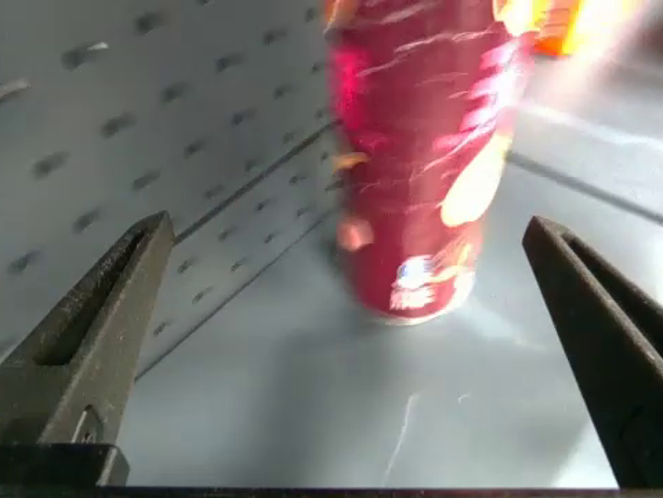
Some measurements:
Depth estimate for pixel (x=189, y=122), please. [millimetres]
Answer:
The z-distance from the camera to pixel (x=189, y=122) is 188 mm.
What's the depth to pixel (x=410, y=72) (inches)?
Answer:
Pixel (x=410, y=72) is at a depth of 5.3 in.
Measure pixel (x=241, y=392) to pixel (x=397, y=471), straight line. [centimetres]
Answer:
Pixel (x=241, y=392) and pixel (x=397, y=471) are 7.9 cm apart.
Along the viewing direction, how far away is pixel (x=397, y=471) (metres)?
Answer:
In camera coordinates, pixel (x=397, y=471) has a depth of 0.192 m.
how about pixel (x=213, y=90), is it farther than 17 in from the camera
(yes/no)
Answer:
no
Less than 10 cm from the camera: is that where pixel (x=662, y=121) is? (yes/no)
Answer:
no
